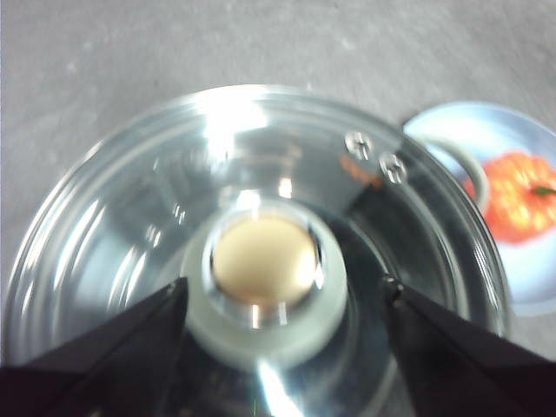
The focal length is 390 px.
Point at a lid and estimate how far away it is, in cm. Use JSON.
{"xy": [267, 230], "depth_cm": 14.7}
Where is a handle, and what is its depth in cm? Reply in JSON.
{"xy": [466, 160], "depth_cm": 24.8}
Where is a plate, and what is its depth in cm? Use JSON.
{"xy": [487, 129], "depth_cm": 39.3}
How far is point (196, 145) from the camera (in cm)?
23.7
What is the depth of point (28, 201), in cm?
35.1
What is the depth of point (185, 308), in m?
0.106
